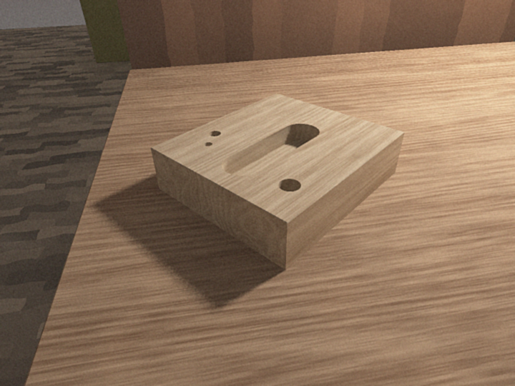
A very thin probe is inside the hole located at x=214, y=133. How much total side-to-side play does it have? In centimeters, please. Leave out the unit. 1.2
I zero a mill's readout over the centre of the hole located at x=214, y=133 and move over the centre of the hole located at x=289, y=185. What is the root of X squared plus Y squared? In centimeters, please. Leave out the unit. 11.1
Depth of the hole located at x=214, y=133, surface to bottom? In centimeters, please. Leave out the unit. 0.5
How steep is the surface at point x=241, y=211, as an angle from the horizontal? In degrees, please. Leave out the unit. 90
